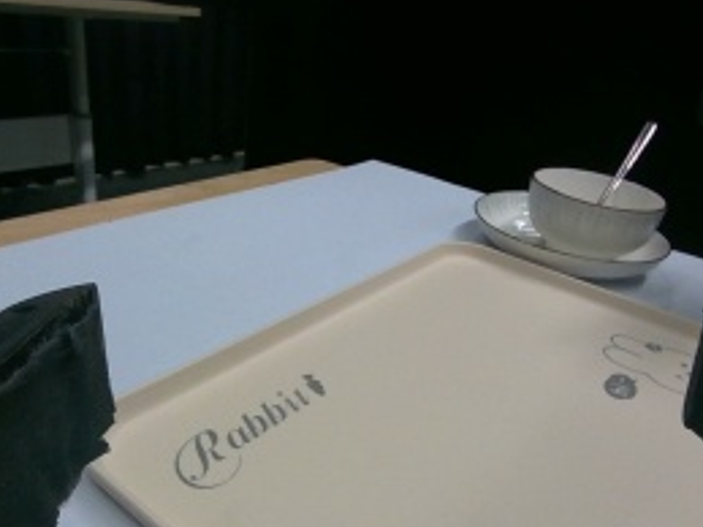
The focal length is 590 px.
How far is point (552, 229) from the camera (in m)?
0.50
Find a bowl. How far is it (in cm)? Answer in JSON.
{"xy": [593, 229], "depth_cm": 47.8}
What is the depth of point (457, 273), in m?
0.49
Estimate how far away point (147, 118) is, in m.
2.36
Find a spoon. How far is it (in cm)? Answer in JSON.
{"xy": [614, 180], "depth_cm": 54.1}
